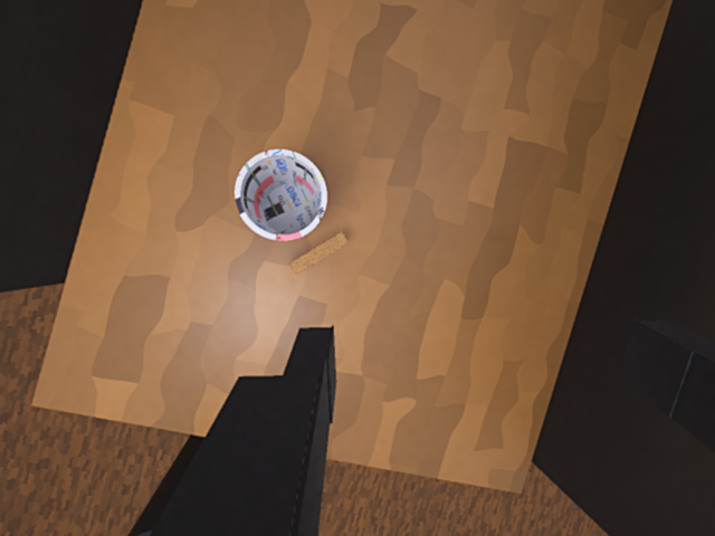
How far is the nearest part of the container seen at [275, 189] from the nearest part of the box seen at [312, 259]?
About 18 mm
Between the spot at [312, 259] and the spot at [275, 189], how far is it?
About 90 mm
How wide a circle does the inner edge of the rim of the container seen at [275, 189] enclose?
About 64 mm
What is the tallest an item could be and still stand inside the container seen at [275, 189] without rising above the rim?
About 105 mm
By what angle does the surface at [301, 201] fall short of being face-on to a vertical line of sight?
About 0 degrees
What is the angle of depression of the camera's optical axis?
About 80 degrees
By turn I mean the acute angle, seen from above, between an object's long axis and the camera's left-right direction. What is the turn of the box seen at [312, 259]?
About 31 degrees
